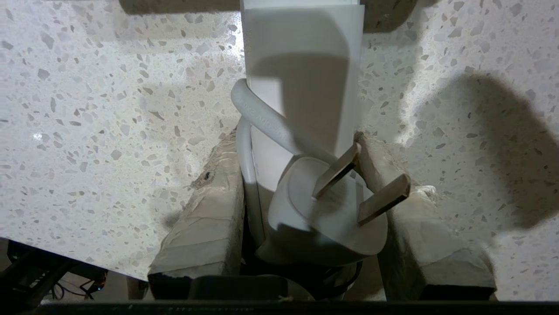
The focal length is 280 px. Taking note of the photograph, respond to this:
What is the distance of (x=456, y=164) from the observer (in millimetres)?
124

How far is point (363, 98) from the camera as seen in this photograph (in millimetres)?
117

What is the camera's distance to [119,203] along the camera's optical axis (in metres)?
0.136

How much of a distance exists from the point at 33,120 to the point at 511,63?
7.91 inches

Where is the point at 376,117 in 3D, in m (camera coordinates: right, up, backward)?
(0.041, 0.017, -0.118)

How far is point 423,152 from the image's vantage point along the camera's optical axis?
0.402ft

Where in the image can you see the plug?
[328, 205]

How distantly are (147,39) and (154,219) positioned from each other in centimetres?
8.3

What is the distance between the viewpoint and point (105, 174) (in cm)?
13.1

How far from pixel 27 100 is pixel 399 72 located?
6.20 inches

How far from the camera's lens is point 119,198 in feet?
0.443

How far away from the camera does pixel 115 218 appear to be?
5.47 inches

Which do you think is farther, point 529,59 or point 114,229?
point 114,229

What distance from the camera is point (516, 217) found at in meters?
0.132

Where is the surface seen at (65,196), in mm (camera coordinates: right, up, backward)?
(-105, -19, -136)

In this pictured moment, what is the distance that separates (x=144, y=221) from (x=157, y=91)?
65 mm
